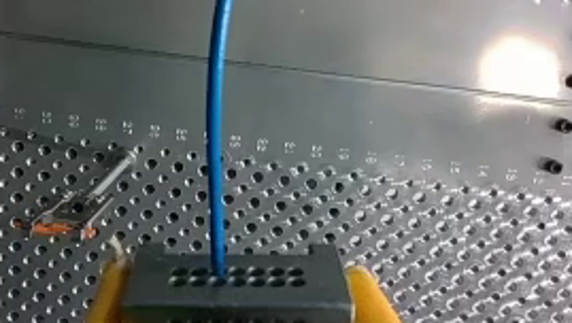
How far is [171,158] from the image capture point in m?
0.469

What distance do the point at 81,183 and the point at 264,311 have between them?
387 millimetres

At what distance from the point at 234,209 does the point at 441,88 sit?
0.171 metres

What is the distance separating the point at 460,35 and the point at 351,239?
0.163 metres

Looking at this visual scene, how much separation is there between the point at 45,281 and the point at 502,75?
0.372 m

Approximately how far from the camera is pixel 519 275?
19.57 inches

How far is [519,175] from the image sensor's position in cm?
47.9

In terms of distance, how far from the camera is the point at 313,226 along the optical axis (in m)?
0.484

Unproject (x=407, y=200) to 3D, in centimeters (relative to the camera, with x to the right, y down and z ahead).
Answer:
(8.9, 2.9, 48.2)

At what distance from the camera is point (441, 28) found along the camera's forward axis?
0.454m

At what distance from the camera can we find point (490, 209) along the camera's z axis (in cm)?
48.5

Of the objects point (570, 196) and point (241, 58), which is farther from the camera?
point (570, 196)

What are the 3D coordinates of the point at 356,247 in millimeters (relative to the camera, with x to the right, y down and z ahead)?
(53, 65, 489)

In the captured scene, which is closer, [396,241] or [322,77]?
[322,77]

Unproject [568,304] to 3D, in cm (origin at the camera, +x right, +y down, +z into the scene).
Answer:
(21.3, 10.9, 50.4)

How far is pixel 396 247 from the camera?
490 mm

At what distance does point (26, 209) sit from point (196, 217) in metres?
0.131

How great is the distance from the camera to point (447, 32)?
0.455m

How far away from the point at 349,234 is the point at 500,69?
15.6cm

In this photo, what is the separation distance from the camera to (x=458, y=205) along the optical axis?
483mm
